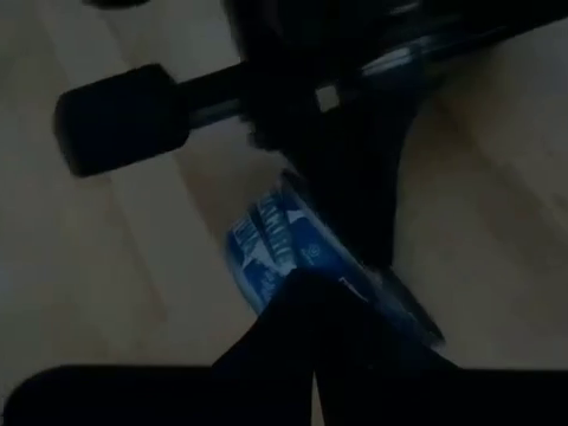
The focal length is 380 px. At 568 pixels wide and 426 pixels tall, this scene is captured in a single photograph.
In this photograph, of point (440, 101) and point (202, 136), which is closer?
point (440, 101)

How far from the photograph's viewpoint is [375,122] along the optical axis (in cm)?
13.7

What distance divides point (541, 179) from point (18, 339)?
31.1 centimetres

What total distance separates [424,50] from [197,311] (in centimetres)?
16.4

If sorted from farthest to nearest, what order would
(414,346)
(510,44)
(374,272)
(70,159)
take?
(510,44)
(374,272)
(70,159)
(414,346)

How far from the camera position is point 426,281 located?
176 mm

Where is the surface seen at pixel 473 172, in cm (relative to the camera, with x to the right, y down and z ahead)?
(8.6, -1.8, 17.6)

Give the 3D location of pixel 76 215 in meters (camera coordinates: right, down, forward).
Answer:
(-0.134, 0.002, 0.241)

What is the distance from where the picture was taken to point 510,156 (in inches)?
6.79

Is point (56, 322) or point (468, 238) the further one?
point (56, 322)

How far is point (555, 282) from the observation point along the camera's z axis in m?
0.162

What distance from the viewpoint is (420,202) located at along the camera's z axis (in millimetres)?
181

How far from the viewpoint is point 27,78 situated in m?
0.272

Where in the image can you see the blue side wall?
(292, 266)

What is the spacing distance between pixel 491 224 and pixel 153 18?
231 mm

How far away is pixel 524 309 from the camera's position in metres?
0.163

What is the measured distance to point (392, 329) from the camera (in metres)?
0.069

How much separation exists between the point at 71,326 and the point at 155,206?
93mm
